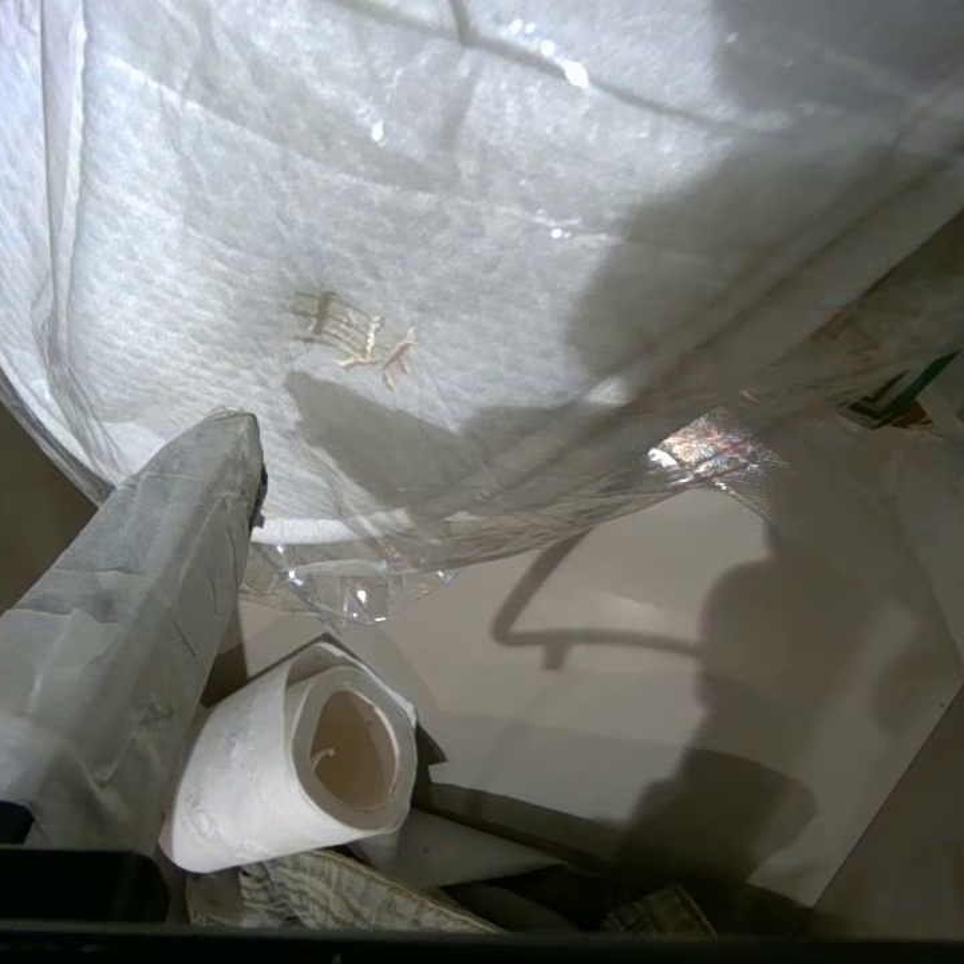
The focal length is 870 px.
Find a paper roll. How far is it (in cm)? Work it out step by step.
Pixel: (304, 771)
Edge pixels: (262, 672), (302, 853)
Size in pixels = sqrt((302 - 262)**2 + (853 - 672)**2) = 185 px
Actual size ~ 6.5 cm
Depth = focal length * actual size / size in pixels = 870 * 6.5 / 185 = 30.6 cm
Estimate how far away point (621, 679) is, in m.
0.281
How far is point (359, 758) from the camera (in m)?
0.313
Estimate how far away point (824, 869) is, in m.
0.304
